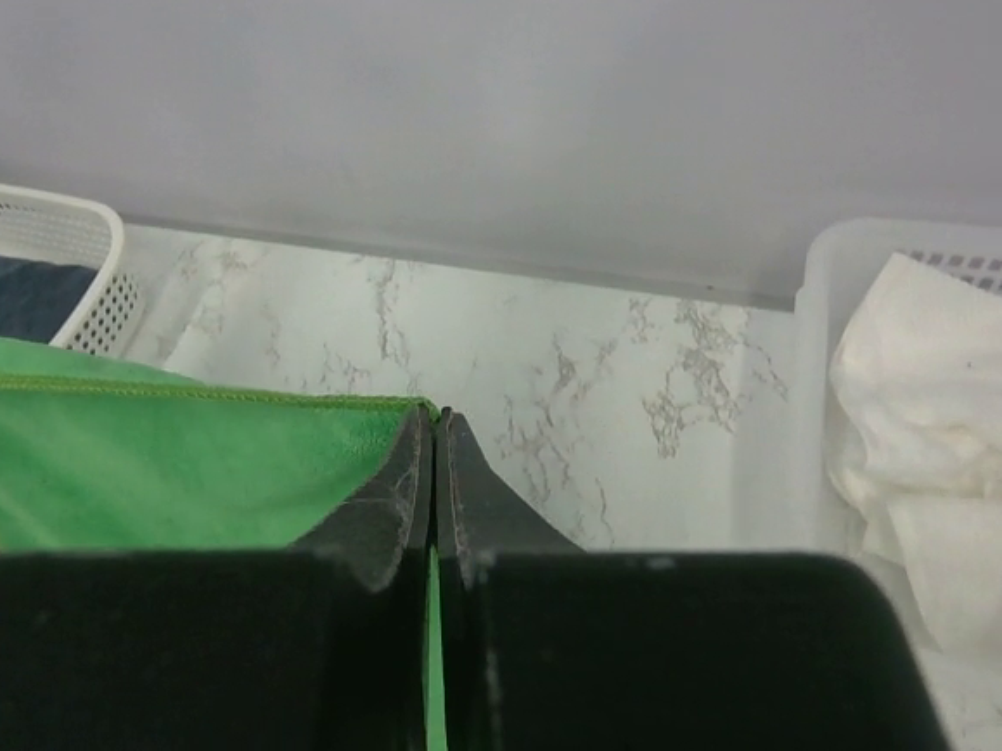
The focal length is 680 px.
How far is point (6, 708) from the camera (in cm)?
3.0
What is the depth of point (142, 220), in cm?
70.6
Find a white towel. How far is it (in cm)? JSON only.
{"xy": [916, 371], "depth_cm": 39.7}
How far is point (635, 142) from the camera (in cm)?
44.7
